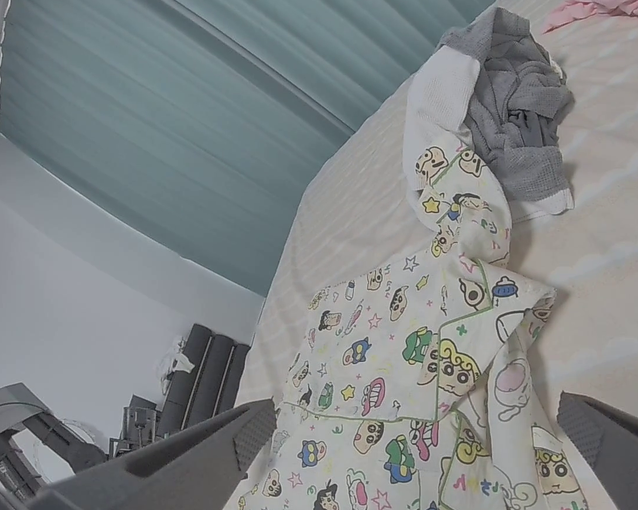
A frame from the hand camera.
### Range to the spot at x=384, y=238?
Around 54.1 centimetres.

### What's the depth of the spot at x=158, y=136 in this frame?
Around 174.9 centimetres.

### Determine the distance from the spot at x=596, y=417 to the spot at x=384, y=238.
Around 49.7 centimetres.

